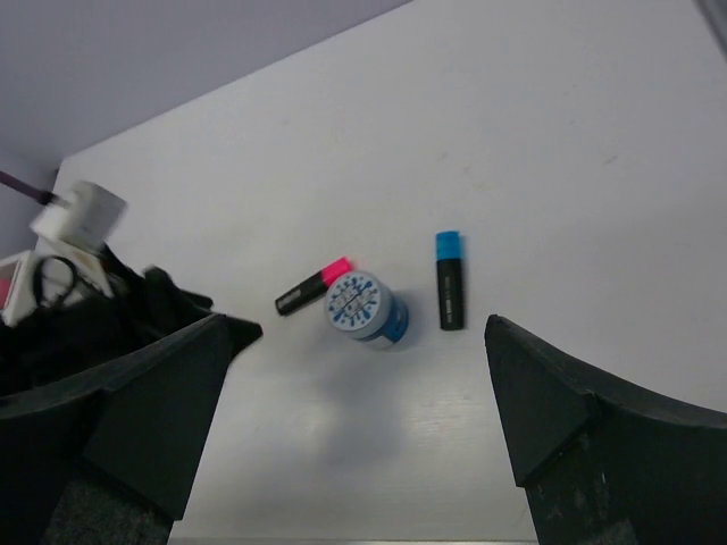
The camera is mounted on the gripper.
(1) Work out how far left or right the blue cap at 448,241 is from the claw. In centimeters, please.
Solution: right: 8.2
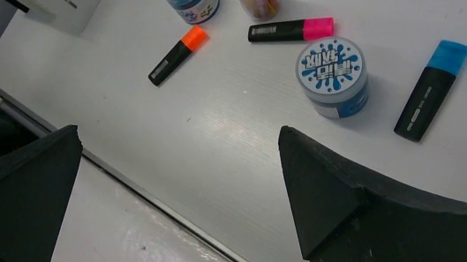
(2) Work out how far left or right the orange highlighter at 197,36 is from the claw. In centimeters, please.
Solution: right: 1.1
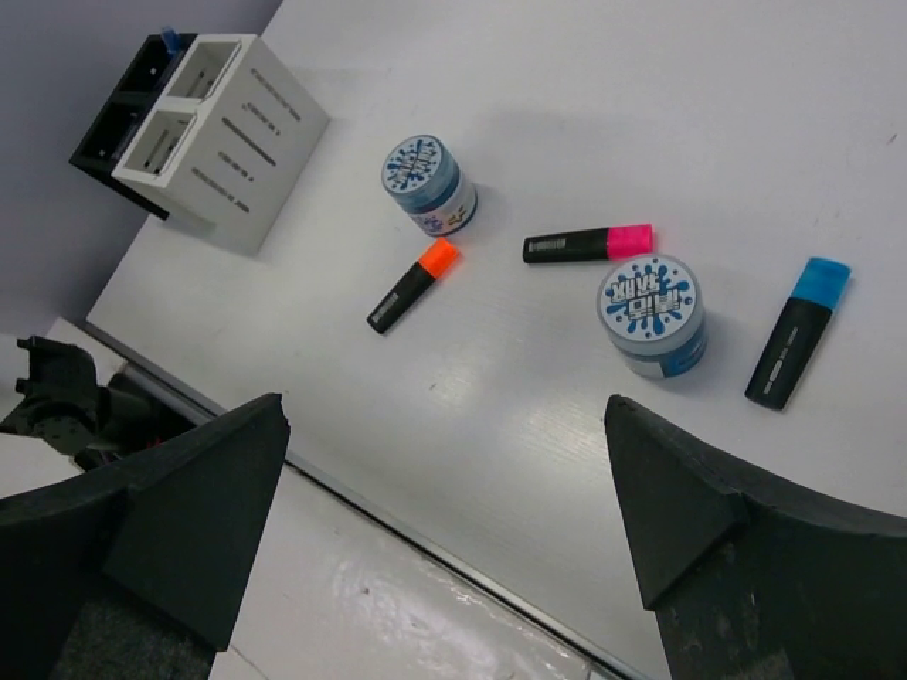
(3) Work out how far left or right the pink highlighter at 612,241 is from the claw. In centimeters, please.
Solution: right: 11.8
